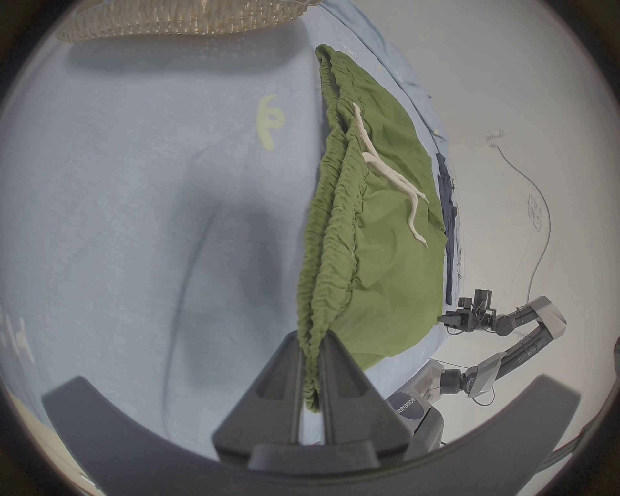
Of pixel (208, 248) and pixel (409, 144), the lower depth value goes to pixel (208, 248).
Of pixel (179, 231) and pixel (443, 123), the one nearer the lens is pixel (179, 231).
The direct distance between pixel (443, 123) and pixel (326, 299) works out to 115.1 centimeters.
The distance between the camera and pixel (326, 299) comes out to 8.6 centimeters.
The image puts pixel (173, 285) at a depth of 6.7 centimeters.
